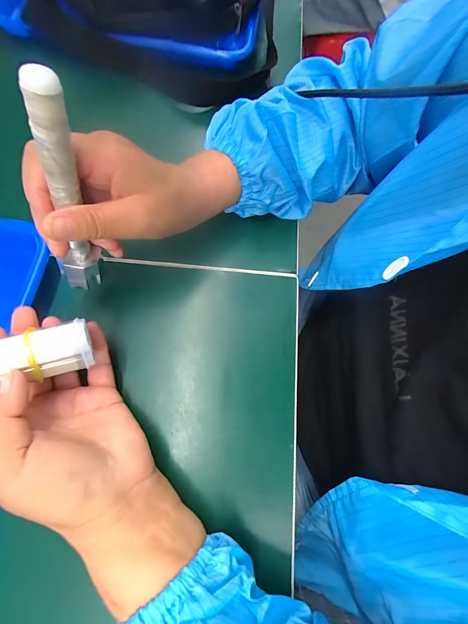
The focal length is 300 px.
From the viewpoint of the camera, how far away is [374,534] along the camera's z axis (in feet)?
0.61

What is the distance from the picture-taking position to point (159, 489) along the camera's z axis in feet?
0.67

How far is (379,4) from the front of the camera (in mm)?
732

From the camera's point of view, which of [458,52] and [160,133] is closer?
[458,52]

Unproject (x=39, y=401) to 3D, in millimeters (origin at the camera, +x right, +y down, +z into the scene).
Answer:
(-137, 63, 208)

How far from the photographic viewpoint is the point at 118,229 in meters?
0.20

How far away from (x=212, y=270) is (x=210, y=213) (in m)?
0.06

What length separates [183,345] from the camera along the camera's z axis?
276mm

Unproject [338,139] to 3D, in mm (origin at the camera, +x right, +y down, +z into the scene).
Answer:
(100, -165, 283)

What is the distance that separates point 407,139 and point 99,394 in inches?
12.15

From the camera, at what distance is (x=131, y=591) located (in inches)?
6.56

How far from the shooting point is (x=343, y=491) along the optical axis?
22.0cm

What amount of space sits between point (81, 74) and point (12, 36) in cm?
9.3

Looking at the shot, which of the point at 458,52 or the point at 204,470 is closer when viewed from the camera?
the point at 458,52

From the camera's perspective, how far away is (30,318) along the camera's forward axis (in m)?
0.21

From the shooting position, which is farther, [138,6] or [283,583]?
[138,6]

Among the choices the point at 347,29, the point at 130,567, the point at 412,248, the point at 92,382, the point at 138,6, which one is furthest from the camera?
the point at 347,29

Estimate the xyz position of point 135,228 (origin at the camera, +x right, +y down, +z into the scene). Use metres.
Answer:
(-0.067, -0.057, 0.202)

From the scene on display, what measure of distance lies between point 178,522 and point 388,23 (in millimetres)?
391

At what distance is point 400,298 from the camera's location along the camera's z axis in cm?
20.4

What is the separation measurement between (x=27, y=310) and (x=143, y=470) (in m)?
0.14

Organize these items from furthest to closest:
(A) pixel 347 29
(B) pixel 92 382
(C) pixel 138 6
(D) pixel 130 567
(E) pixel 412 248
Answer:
(A) pixel 347 29, (C) pixel 138 6, (B) pixel 92 382, (E) pixel 412 248, (D) pixel 130 567

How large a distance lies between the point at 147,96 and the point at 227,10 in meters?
0.15
